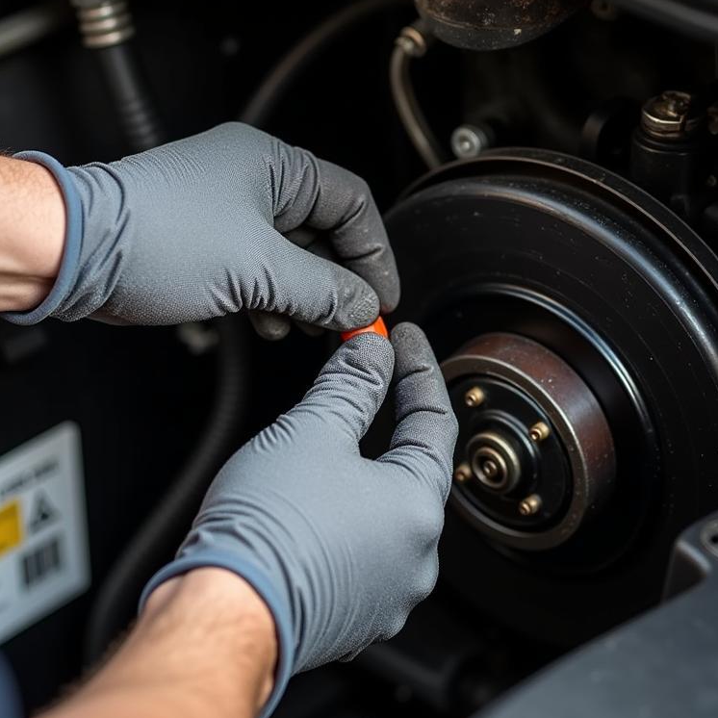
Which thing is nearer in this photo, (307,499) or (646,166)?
(307,499)

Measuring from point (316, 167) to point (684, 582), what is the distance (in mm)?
407

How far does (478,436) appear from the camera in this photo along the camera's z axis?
37.4 inches

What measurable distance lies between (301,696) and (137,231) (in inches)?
28.2

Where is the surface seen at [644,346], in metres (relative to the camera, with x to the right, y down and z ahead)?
(0.19, -0.01, 0.90)

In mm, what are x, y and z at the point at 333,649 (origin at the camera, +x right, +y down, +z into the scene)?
(-15, 167, 774)

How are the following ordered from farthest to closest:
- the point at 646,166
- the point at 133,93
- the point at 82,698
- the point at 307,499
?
the point at 133,93, the point at 646,166, the point at 307,499, the point at 82,698

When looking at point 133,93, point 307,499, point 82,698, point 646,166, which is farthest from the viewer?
point 133,93

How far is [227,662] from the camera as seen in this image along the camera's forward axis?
66 cm

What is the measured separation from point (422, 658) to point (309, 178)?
575 millimetres

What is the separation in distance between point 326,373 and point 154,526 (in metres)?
0.47

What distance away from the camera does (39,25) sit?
1.10m

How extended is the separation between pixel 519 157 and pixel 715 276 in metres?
0.17

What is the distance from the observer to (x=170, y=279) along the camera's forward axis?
0.87 m

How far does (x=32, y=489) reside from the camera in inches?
50.3

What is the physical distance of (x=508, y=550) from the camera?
3.45ft

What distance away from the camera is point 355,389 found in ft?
2.85

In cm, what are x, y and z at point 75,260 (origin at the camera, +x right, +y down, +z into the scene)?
(-18, -6, 85)

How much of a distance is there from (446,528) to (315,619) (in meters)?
0.38

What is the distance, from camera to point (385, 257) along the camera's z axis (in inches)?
38.0

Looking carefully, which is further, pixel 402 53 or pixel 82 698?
pixel 402 53

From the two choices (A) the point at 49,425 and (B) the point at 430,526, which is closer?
(B) the point at 430,526

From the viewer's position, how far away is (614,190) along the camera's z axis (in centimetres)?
90
